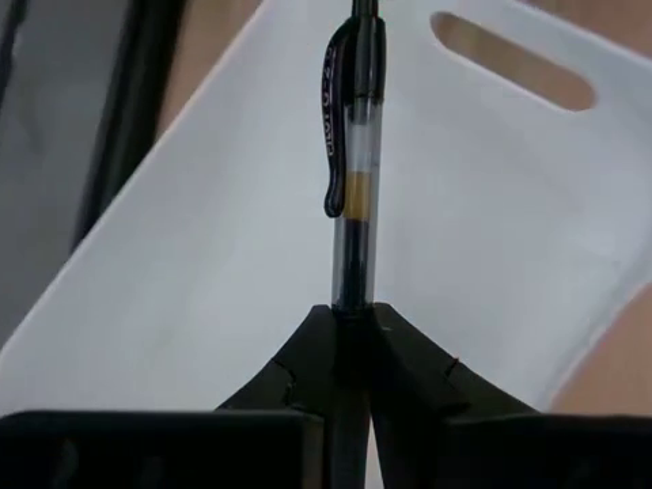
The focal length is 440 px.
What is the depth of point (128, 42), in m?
0.241
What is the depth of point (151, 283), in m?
0.177
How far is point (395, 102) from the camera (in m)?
0.209
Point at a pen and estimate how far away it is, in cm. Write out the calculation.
Location: (353, 67)
Edge pixels: (328, 155), (379, 155)
Size in pixels = 379 - 328 = 51 px
Physical size ≈ 1.1 cm
Depth = focal length · physical size / size in pixels = 440 · 1.1 / 51 = 9.5 cm
